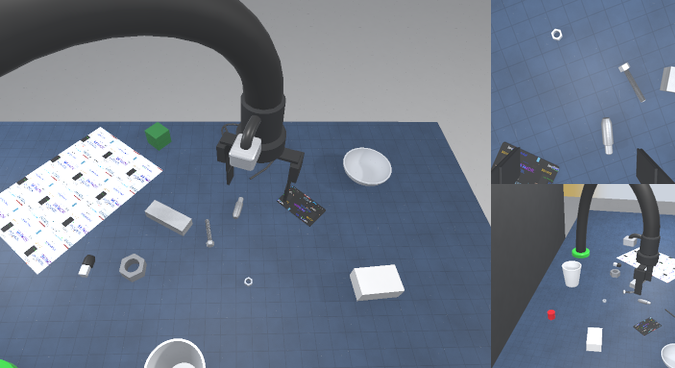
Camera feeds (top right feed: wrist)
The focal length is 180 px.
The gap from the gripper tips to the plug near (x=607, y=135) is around 8.8 centimeters.
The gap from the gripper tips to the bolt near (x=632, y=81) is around 12.9 centimeters.
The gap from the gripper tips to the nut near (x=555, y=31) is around 16.5 centimeters.
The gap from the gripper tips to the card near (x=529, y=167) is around 12.7 centimeters.
